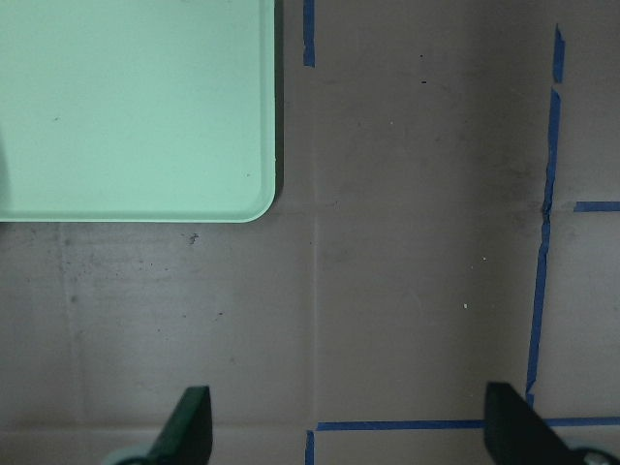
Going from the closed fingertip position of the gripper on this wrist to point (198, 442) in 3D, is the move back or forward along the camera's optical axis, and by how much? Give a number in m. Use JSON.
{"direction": "back", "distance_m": 0.030}

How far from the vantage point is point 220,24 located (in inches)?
16.23

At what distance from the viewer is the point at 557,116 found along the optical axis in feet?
1.425

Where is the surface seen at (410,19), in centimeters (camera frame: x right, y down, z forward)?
(9.1, -19.8, 41.5)

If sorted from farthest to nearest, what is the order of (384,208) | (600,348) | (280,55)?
(600,348) > (384,208) > (280,55)

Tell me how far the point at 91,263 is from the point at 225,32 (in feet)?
0.852

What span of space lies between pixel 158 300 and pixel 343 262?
193 mm

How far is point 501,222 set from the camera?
453mm

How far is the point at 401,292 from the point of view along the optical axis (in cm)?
46.5

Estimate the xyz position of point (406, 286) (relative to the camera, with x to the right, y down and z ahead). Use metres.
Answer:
(0.098, 0.054, 0.464)

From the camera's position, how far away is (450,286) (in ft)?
1.524

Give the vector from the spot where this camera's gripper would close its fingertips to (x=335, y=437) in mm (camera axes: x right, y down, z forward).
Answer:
(15, 166, 334)

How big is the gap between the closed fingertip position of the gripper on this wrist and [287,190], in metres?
0.301

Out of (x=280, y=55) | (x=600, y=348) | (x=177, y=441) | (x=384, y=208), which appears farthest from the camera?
(x=600, y=348)

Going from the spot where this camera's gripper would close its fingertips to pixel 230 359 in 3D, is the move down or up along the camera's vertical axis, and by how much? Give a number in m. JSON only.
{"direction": "down", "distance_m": 0.075}

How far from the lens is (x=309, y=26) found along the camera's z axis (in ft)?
1.358

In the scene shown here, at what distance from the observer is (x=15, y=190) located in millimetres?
433

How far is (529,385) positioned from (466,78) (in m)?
0.330

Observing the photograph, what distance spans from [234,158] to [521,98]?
11.08 inches

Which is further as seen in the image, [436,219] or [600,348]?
[600,348]

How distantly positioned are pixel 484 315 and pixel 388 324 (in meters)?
0.101

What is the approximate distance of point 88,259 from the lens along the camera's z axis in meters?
0.450

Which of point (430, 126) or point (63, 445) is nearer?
point (430, 126)

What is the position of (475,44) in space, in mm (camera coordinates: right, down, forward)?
(153, -178, 420)

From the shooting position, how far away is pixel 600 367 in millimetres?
485

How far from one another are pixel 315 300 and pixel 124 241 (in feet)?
0.657
